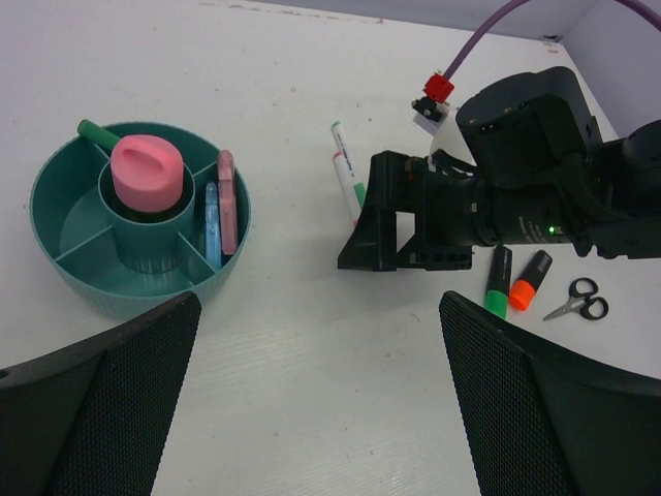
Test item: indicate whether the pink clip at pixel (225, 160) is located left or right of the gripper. Left, I think.
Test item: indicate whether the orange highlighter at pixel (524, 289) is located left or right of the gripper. Right, I think.
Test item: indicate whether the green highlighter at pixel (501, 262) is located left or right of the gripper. Right, I think.
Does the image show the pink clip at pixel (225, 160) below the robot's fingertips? No.
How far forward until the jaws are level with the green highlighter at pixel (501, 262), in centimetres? 24 cm in the pointing direction.
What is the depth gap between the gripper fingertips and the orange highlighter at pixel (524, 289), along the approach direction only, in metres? 0.21 m.
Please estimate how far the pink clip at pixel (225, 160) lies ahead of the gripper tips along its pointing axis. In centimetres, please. It's 18 cm.
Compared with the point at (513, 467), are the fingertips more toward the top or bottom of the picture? The fingertips are closer to the top edge than the point at (513, 467).
